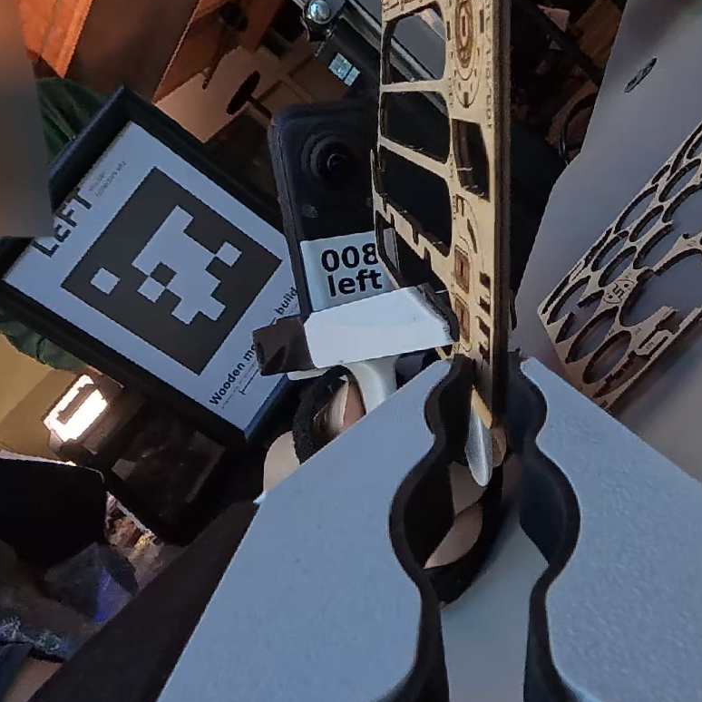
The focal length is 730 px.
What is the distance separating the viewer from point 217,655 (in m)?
0.076

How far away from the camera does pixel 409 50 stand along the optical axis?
0.678 meters

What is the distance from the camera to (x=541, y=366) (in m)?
0.122

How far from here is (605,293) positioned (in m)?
0.323

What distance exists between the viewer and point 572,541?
0.272 feet

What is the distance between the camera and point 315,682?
7.1 centimetres

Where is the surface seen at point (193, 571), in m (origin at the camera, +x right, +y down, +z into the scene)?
(-0.017, 0.026, 0.088)

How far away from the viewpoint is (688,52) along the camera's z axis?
0.511 metres

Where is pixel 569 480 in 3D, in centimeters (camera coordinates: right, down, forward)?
(3.0, 1.8, 9.3)

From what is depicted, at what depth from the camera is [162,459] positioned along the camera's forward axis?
79.58 inches

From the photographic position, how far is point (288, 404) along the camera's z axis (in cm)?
82.4

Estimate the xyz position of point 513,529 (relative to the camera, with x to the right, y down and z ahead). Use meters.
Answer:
(0.063, 0.069, 0.266)
